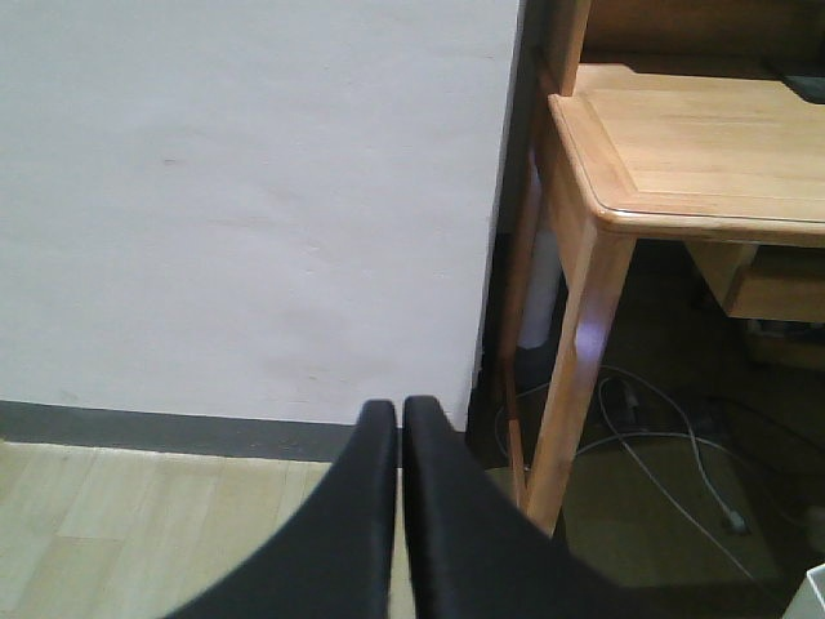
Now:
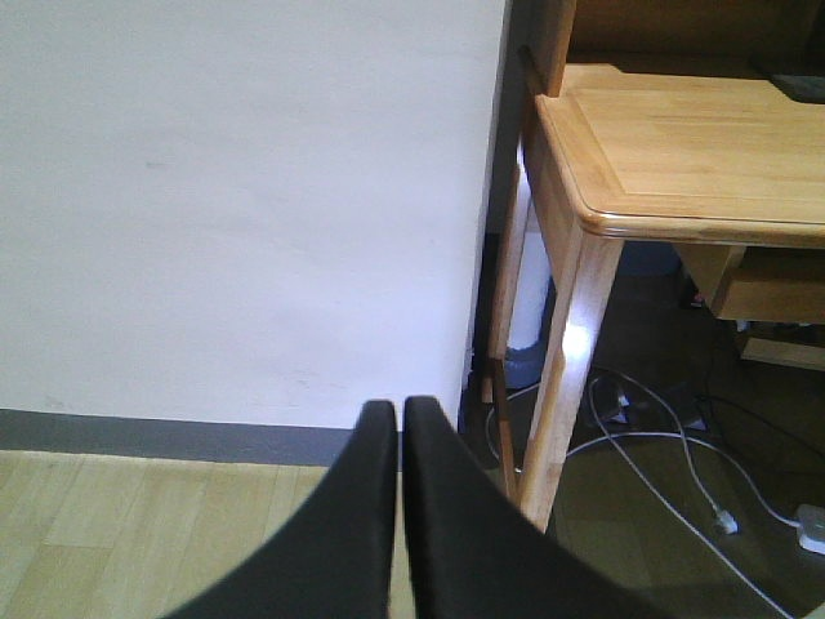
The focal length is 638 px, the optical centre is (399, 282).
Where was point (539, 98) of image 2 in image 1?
[552, 98]
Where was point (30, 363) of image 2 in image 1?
[45, 356]
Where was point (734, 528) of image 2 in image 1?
[743, 528]
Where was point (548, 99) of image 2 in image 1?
[561, 99]
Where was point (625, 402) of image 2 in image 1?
[635, 403]
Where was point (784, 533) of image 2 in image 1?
[792, 534]
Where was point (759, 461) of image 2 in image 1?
[769, 462]
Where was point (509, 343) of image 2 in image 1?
[519, 342]
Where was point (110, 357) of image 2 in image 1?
[124, 352]
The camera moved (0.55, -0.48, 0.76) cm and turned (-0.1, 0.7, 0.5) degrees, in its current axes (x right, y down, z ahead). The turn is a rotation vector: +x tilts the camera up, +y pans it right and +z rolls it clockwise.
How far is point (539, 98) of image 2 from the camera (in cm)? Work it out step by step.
Match in image 1: (552, 98)
Lens distortion: small
Corrected for the turn = (552, 98) rotated by (0.1, -0.7, -0.5) degrees = (542, 96)
Parallax in x = 542 - 539 = 3 px, too small to triangulate
Estimated depth: about 80.3 cm
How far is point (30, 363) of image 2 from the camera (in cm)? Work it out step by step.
Match in image 1: (45, 356)
Lens distortion: small
Corrected for the turn = (45, 356) rotated by (0.1, -0.7, -0.5) degrees = (35, 359)
Parallax in x = 35 - 30 = 5 px, too small to triangulate
Estimated depth: about 109.8 cm
